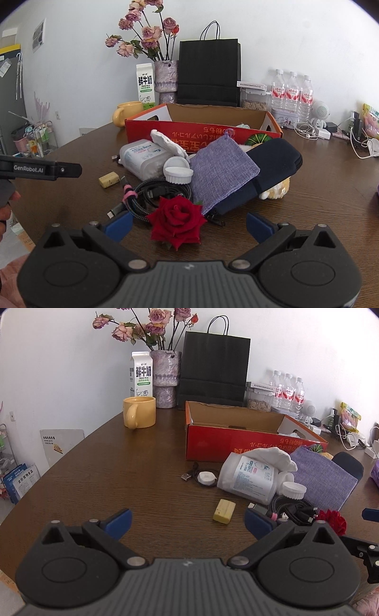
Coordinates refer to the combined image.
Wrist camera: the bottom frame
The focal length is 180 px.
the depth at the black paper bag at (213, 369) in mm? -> Approximately 595 millimeters.
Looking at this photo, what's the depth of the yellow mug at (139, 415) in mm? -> Approximately 450 millimeters.
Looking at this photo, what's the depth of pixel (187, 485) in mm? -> Approximately 273 millimeters.
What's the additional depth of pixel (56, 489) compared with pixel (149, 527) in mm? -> Approximately 33 millimeters.
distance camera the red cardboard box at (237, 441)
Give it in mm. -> Approximately 309 millimeters.
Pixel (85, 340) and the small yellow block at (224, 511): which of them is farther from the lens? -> Pixel (85, 340).
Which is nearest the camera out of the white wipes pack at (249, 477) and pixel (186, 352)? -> The white wipes pack at (249, 477).
